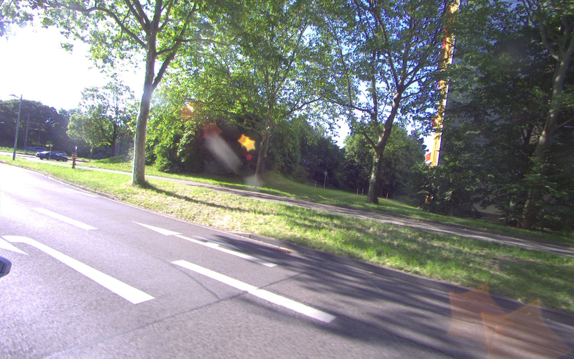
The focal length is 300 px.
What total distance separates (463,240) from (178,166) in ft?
82.3

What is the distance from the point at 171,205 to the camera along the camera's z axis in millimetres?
11937

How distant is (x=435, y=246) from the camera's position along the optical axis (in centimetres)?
839

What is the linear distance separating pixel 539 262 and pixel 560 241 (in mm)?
6027

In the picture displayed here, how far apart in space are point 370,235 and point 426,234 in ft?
8.34

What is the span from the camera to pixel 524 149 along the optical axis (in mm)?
15054

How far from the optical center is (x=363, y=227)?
10075mm

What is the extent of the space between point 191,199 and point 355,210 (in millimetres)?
8513

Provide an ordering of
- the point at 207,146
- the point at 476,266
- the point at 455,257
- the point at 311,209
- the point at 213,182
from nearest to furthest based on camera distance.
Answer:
the point at 476,266 < the point at 455,257 < the point at 311,209 < the point at 213,182 < the point at 207,146

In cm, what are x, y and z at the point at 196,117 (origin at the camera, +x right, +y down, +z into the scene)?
(-687, -505, 2200)

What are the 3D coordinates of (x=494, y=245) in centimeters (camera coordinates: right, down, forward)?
(622, 169, 892)

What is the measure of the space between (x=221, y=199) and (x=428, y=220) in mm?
9977

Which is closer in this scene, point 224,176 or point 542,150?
point 542,150

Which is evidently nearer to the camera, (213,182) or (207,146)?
(213,182)

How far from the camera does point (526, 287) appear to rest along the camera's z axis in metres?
5.91

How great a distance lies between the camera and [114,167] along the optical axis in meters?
30.6

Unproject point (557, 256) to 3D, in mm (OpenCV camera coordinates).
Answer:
(7534, 1867, 8257)

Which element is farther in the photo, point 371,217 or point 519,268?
point 371,217

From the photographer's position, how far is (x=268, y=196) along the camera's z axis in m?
17.8

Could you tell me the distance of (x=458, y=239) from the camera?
955 cm

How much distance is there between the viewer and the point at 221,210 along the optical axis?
38.1ft

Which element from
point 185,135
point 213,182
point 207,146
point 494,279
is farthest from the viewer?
point 207,146

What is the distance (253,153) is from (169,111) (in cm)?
930
